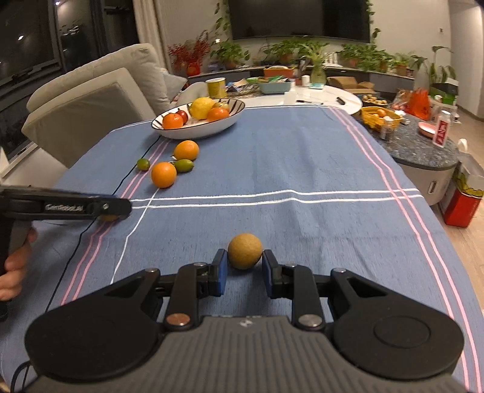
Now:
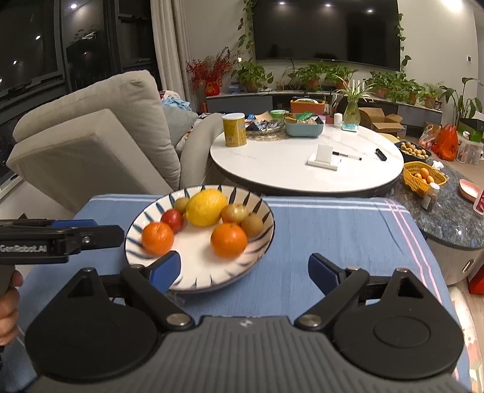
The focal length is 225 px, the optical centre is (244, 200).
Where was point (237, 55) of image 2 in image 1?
[215, 36]
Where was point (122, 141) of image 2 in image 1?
[134, 90]
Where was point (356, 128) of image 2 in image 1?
[322, 86]
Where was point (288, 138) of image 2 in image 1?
[262, 95]
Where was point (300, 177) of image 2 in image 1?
hidden
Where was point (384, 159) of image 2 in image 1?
[343, 103]
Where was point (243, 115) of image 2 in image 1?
[223, 78]
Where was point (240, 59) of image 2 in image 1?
[218, 40]
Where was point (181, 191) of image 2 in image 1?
[185, 105]
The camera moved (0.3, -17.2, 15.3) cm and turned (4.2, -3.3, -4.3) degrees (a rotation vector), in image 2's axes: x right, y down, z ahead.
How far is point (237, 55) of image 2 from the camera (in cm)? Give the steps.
Same point in image 1: (215, 36)
Lens distortion: too large to triangulate
Depth ≈ 202.9 cm
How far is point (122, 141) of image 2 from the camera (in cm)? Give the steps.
Same point in image 1: (134, 90)
Lens distortion: too large to triangulate
Depth ≈ 43.2 cm
